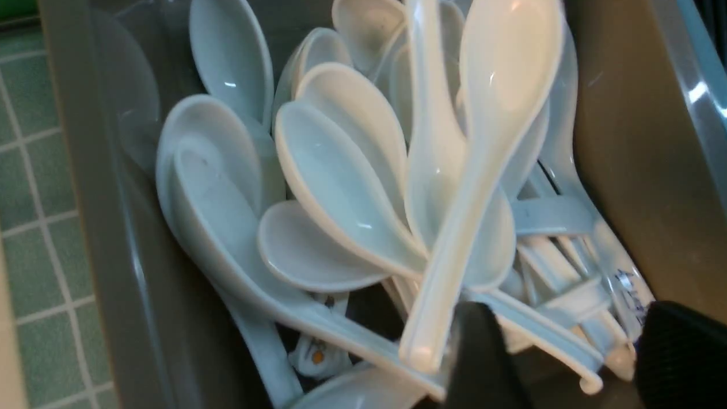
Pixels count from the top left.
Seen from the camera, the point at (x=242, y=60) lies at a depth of 19.8cm.
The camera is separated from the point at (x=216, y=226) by 16.0cm.
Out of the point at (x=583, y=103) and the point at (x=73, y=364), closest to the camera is the point at (x=73, y=364).
